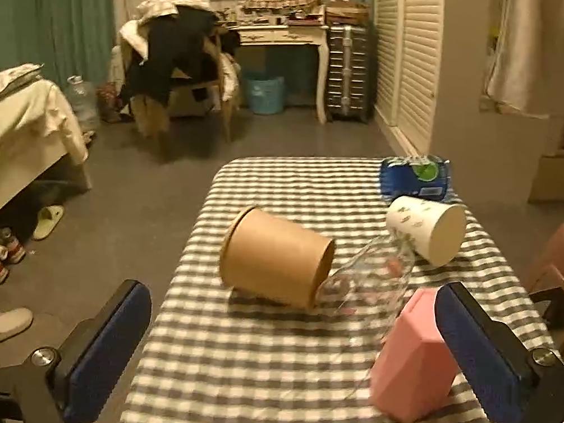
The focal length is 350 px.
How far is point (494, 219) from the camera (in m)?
1.349
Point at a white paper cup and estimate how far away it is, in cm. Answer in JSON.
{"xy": [434, 228], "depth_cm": 33.5}
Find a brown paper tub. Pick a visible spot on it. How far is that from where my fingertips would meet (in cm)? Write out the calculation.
Where the fingertips would meet: at (291, 275), depth ≈ 13.1 cm
Brown paper tub: at (272, 258), depth ≈ 29.3 cm
Forward = object depth − fingertip depth = 29.3 − 13.1 = 16.2 cm
Right of the fingertips ≈ -1.7 cm
Down from the fingertips ≈ 2.8 cm
Total distance = √(forward² + right² + down²) = √(16.2² + (-1.7)² + 2.8²) = 16.5 cm
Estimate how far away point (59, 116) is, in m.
1.278
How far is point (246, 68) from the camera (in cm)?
269.2
